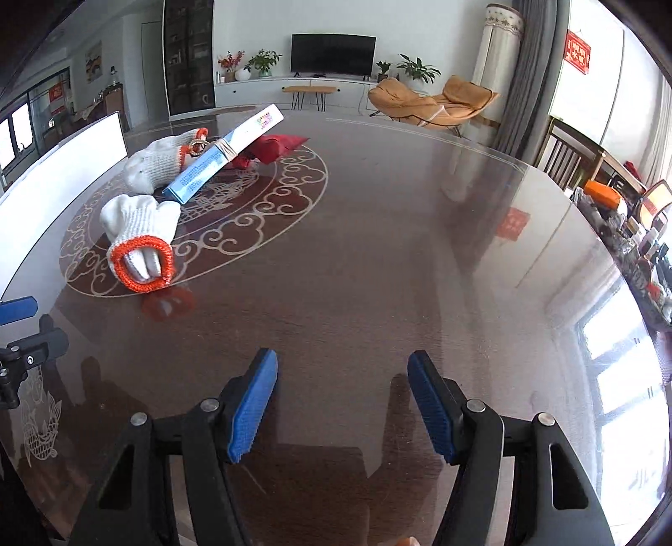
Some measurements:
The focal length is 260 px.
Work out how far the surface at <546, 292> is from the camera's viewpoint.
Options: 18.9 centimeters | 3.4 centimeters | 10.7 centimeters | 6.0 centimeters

18.9 centimeters

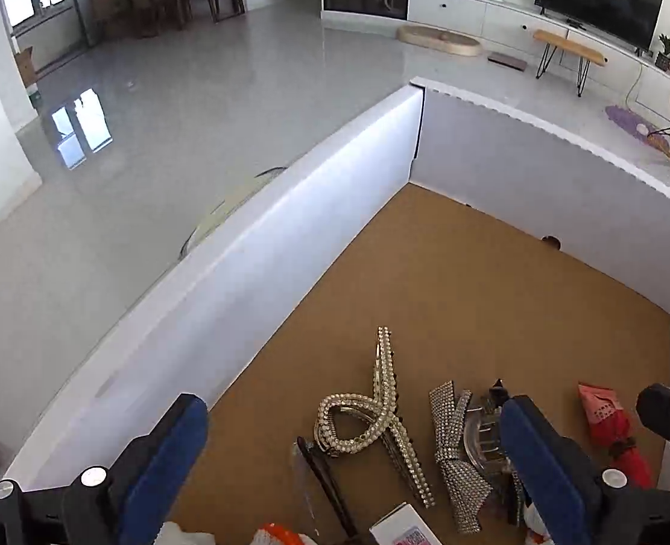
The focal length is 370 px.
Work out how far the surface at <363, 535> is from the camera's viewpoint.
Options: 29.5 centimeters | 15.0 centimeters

15.0 centimeters

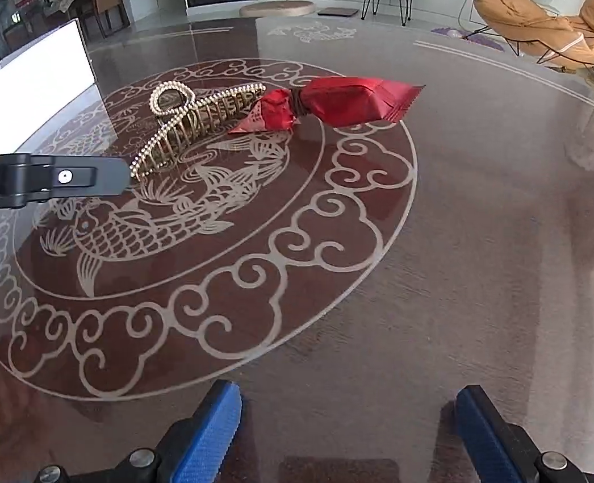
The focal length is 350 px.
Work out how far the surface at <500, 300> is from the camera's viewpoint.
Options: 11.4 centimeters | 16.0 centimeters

11.4 centimeters

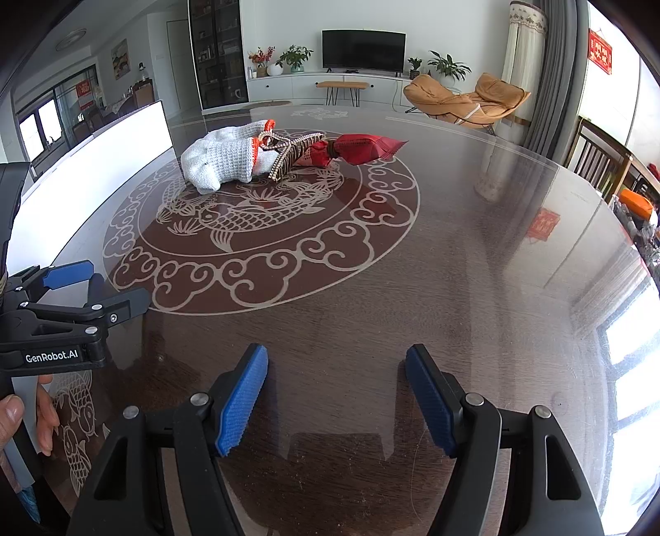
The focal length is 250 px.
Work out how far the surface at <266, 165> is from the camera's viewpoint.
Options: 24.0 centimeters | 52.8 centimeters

24.0 centimeters

